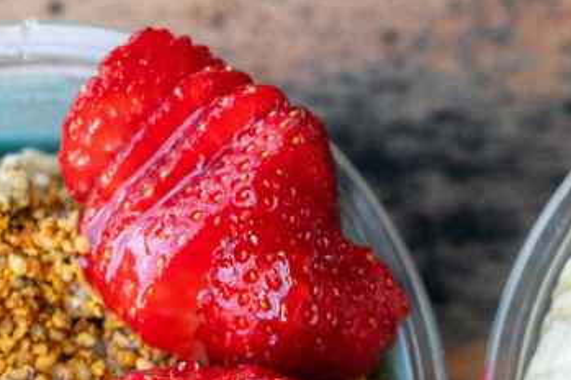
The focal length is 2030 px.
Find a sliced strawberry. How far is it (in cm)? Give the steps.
Position in the image: (202, 220)
Endpoints: (116, 312), (319, 122)
Size in the image = √((319 − 116)² + (312 − 122)²) = 278 px
True size ≈ 3.5 cm
Distance = focal length × true size ÷ size in the image = 2030 × 3.5 ÷ 278 = 25.6 cm
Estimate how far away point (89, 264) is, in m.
0.26
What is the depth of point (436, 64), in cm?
29.8
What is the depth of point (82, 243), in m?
0.26
